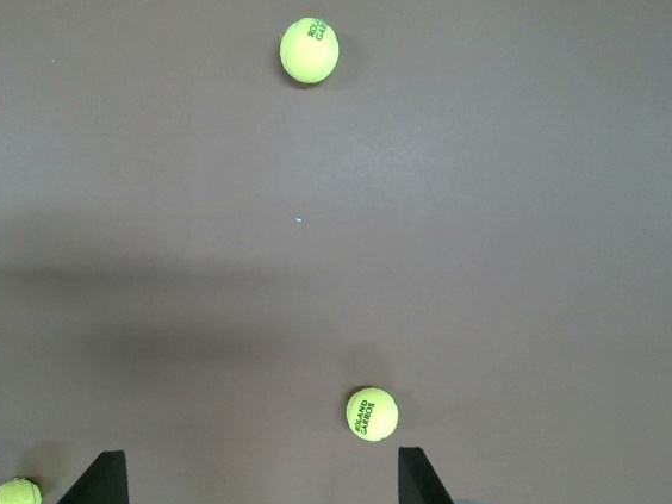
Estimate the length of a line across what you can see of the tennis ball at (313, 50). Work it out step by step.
Physical size ≈ 6.5 cm
Opposite edges: (280, 50), (337, 50)
Size in pixels = 337 − 280 = 57 px
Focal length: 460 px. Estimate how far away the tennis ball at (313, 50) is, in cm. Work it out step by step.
Depth = focal length × physical size / size in pixels = 460 × 6.5 / 57 = 52.5 cm
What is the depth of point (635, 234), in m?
0.604
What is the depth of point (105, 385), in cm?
64.7
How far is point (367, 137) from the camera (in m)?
0.585
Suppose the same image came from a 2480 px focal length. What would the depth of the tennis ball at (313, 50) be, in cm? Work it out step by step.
Depth = focal length × physical size / size in pixels = 2480 × 6.5 / 57 = 282.8 cm
